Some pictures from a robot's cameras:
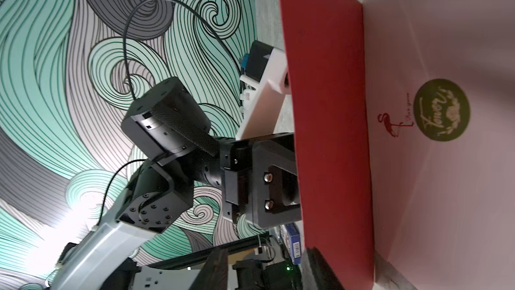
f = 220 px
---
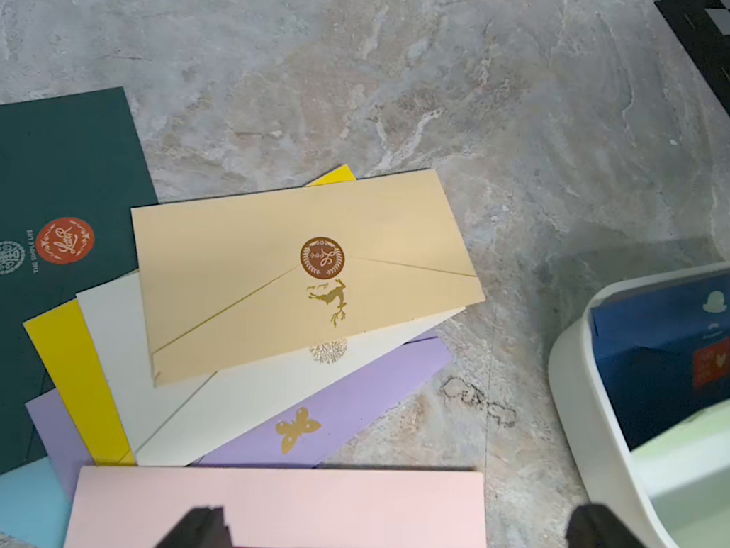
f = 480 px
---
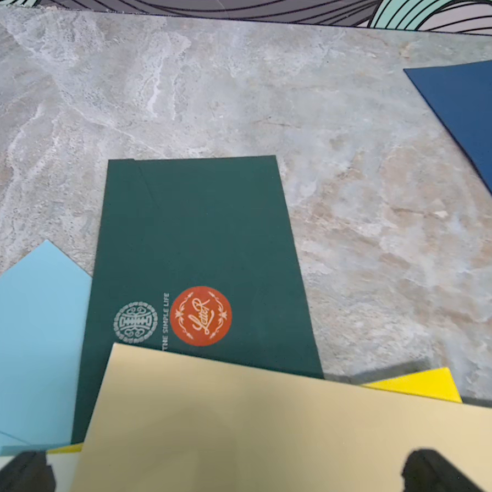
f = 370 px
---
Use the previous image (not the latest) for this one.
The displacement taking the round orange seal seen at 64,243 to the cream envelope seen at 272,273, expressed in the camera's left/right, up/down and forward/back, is 0.119 meters right, 0.018 meters down and 0.027 meters forward.
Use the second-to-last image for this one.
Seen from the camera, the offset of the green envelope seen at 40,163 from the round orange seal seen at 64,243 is 0.027 meters left, 0.048 meters up and 0.016 meters forward.
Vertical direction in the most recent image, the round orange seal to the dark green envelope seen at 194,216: up.
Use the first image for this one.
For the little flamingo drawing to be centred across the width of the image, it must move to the left.
